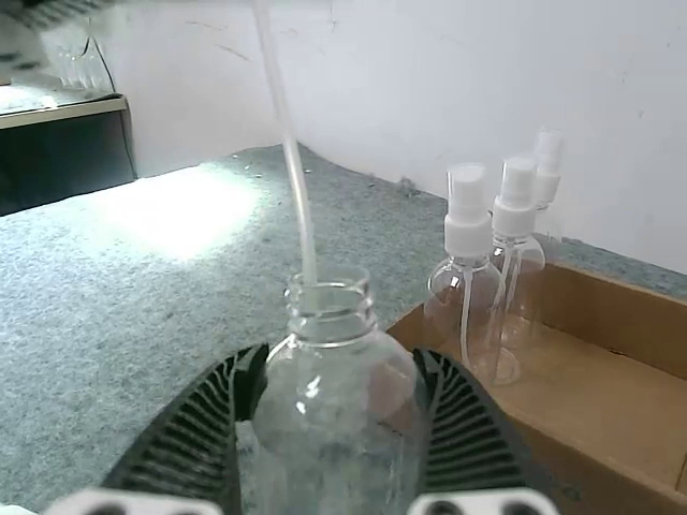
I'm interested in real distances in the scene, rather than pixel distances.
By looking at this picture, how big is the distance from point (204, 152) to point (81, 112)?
1.268 feet

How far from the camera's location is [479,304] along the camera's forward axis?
24.8 cm

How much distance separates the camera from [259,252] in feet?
1.509

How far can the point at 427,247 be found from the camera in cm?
46.4

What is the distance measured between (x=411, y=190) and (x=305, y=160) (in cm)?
18.9

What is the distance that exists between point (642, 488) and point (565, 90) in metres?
0.352

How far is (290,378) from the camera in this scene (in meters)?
0.111

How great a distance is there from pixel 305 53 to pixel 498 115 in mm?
301

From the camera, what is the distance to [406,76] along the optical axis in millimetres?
550

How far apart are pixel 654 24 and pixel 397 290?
0.285 metres

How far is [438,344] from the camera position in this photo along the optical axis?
0.883 feet

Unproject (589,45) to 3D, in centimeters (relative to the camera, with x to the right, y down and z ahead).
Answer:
(19.8, -17.9, 40.8)

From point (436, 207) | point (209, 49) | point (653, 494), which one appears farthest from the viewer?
point (209, 49)

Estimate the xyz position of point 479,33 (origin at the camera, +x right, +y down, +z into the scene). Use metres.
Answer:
(0.122, -0.219, 0.473)

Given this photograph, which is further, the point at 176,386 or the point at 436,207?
the point at 436,207

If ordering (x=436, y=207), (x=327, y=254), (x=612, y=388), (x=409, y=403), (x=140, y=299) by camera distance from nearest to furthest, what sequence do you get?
1. (x=409, y=403)
2. (x=612, y=388)
3. (x=140, y=299)
4. (x=327, y=254)
5. (x=436, y=207)

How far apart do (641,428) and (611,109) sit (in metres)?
0.269

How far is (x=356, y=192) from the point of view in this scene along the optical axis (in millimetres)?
592

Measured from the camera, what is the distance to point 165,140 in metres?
1.054

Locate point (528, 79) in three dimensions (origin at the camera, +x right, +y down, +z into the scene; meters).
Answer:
(0.163, -0.167, 0.454)

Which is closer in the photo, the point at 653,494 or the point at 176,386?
the point at 653,494

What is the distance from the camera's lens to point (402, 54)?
0.545m
